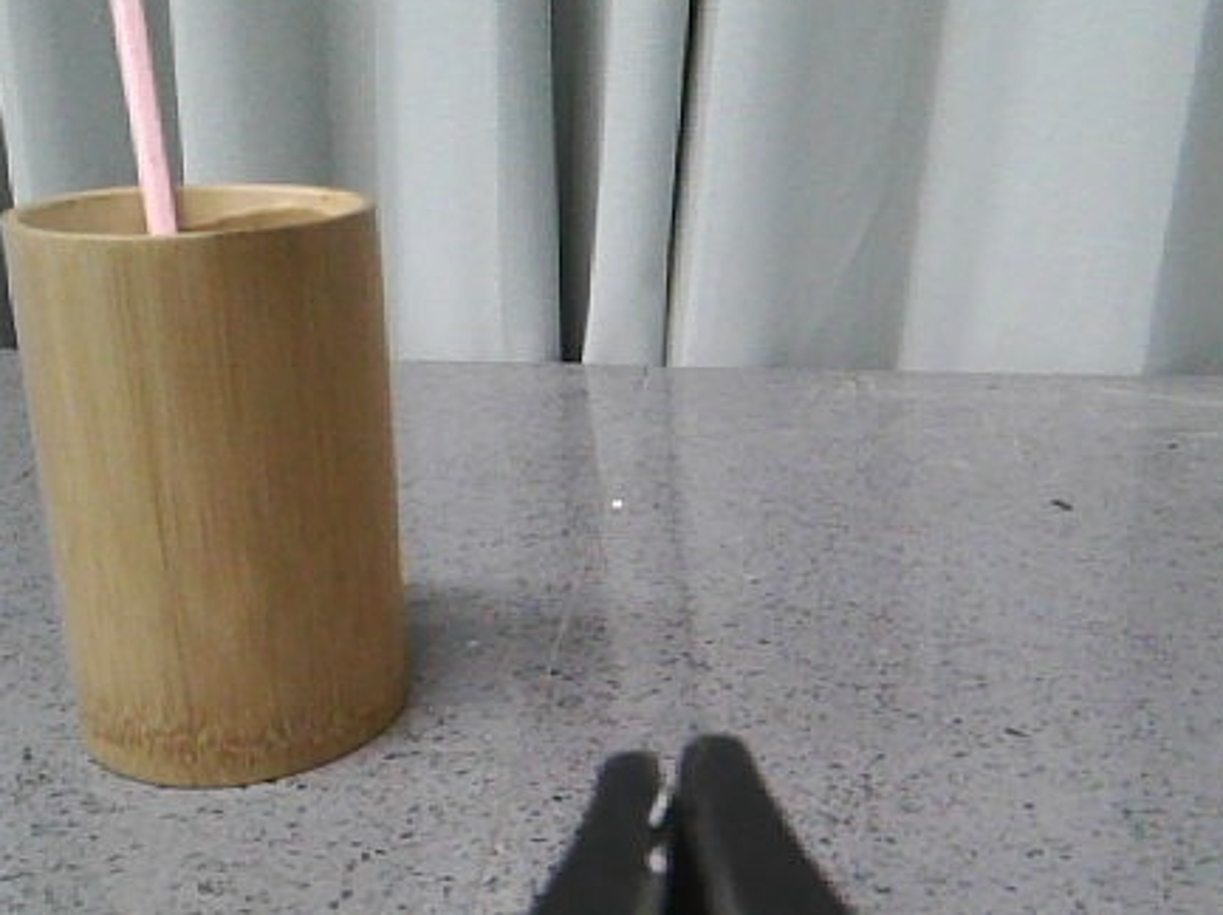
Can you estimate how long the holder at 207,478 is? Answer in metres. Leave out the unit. 0.149
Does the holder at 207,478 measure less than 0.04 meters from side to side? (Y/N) N
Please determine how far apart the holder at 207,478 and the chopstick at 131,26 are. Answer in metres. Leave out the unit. 0.123
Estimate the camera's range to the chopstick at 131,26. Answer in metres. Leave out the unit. 0.342
